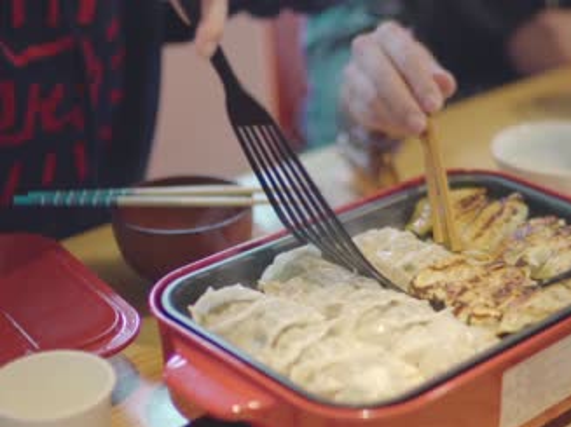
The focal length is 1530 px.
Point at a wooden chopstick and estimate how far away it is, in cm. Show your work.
Position in the image: (137, 201)
Opposite edges: (14, 201), (268, 203)
Size in the image = √((268 - 14)² + (203 - 201)²) = 254 px
Physical size ≈ 20.7 cm
Distance from the camera = focal length · physical size / size in the image = 1530 · 20.7 / 254 = 124.7 cm
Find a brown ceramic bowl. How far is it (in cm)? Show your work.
Position in the image: (177, 230)
Opposite edges: (117, 244), (252, 215)
Size in the image = √((252 - 117)² + (244 - 215)²) = 138 px
Physical size ≈ 11.1 cm
Distance from the camera = focal length · physical size / size in the image = 1530 · 11.1 / 138 = 123.1 cm
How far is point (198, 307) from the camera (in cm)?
108.2
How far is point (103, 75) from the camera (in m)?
1.443
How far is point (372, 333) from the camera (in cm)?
106.6
